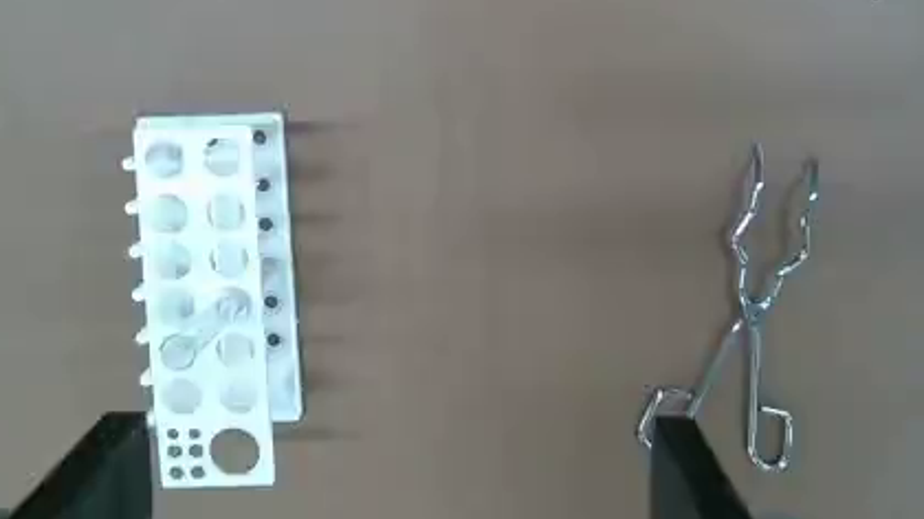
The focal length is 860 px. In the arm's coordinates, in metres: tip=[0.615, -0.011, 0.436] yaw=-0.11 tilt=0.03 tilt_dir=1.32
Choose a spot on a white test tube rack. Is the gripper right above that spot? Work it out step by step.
White test tube rack: at (216, 300)
Going straight down, the gripper lands at: (448, 161)
Gap right in the image ≈ -0.136 m
Gap up in the image ≈ -0.072 m
Image right, in the arm's axes = (cos(yaw), sin(yaw)) = (cos(-0.11), sin(-0.11)) = (0.994, -0.110)
Image up, in the arm's axes = (-sin(yaw), cos(yaw)) = (0.110, 0.994)
Move = gap right · image right + gap up · image up = -0.136 · (0.994, -0.110) + (-0.072) · (0.110, 0.994) = (-0.143, -0.057) m
New position = tip + move = (0.615, -0.011) + (-0.143, -0.057) = (0.472, -0.068) m
Length of the move = √((-0.143)² + (-0.057)²) = 0.154 m
Lined up (within 0.02 m)? 0.154 ≥ 0.02, so no
